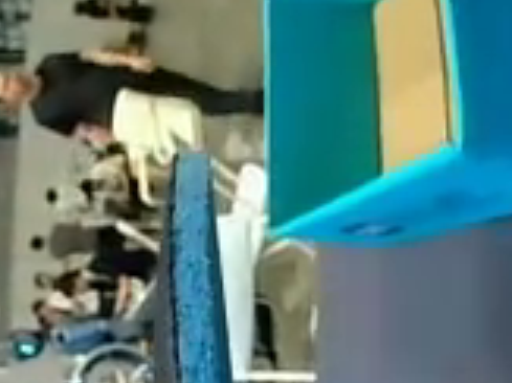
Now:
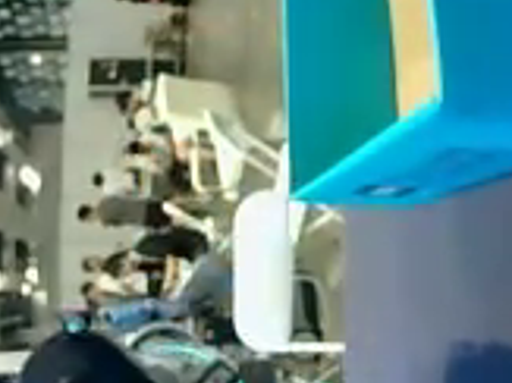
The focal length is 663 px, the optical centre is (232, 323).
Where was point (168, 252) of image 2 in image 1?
[121, 272]
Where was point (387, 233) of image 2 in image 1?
[373, 273]
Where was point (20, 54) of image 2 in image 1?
out of view
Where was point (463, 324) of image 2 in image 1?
[460, 376]
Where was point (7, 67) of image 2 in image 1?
out of view
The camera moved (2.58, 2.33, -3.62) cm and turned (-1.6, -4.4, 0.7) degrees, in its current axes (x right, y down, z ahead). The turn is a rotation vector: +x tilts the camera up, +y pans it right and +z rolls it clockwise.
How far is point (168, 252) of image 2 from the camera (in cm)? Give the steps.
Match in image 1: (121, 272)
Lens distortion: small
Without the rotation = (121, 272) rotated by (1.6, 4.4, -0.7) degrees = (172, 255)
Parallax in x = 172 - 168 = 4 px, too small to triangulate
Estimated depth ~ 477.5 cm
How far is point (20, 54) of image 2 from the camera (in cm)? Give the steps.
Match in image 1: out of view, so can't triangulate
Estimated depth ~ 709.5 cm
